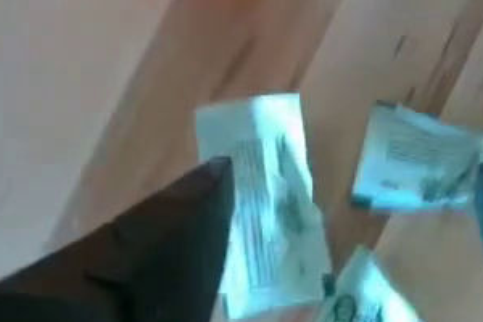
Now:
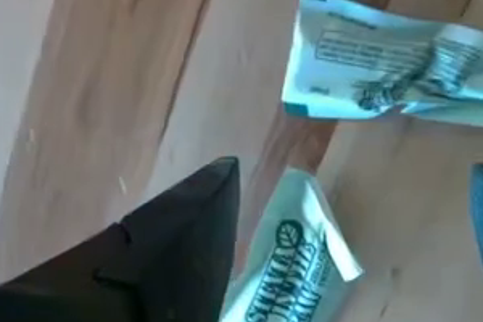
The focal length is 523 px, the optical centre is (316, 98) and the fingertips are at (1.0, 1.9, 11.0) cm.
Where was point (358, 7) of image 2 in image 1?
[420, 117]
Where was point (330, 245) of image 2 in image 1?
[385, 316]
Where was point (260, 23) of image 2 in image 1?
[335, 125]
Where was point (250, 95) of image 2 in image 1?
[323, 187]
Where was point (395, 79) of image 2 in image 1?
[450, 177]
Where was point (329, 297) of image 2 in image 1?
out of view
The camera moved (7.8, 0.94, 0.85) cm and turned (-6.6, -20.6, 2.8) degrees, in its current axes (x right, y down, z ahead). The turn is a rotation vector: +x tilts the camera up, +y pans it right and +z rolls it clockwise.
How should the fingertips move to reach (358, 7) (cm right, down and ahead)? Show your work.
Same point in image 1: (420, 117)
Lens distortion: small
Without the rotation = (420, 117) rotated by (6.6, 20.6, -2.8) degrees = (641, 43)
Disparity in x = 641 − 358 = 283 px
Pixels from centre = 641 − 316 = 325 px
Depth = (focal length × move right − pixels from centre × move ahead) ÷ disparity = (523 × 7.8 − 325 × 0.85) ÷ 283 = (4079.4 − 276.25) ÷ 283 = 3803.15 ÷ 283 = 13.4 cm
Right of the camera = (x − centre x) × depth ÷ focal length = (358 − 316) × 13.4 ÷ 523 = 1.1 cm
Down from the camera = (y − centre y) × depth ÷ focal length = (7 − 98) × 13.4 ÷ 523 = -2.3 cm
Offset = (right, down, depth) − fingertips = (1.1, -2.3, 13.4) − (1.0, 1.9, 11.0) = (0.1, -4.2, 2.4) cm
Between the fingers? no
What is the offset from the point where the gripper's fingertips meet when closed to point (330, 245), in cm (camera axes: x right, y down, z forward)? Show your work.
Same point in image 1: (385, 316)
Lens distortion: small
Without the rotation = (385, 316) rotated by (6.6, 20.6, -2.8) degrees = (598, 261)
Disparity in x = 598 − 330 = 268 px
Pixels from centre = 598 − 316 = 282 px
Depth = (focal length × move right − pixels from centre × move ahead) ÷ disparity = (523 × 7.8 − 282 × 0.85) ÷ 268 = (4079.4 − 239.7) ÷ 268 = 3839.7 ÷ 268 = 14.3 cm
Right of the camera = (x − centre x) × depth ÷ focal length = (330 − 316) × 14.3 ÷ 523 = 0.4 cm
Down from the camera = (y − centre y) × depth ÷ focal length = (245 − 98) × 14.3 ÷ 523 = 4.0 cm
Offset = (right, down, depth) − fingertips = (0.4, 4.0, 14.3) − (1.0, 1.9, 11.0) = (-0.6, 2.1, 3.3) cm
Between the fingers? no
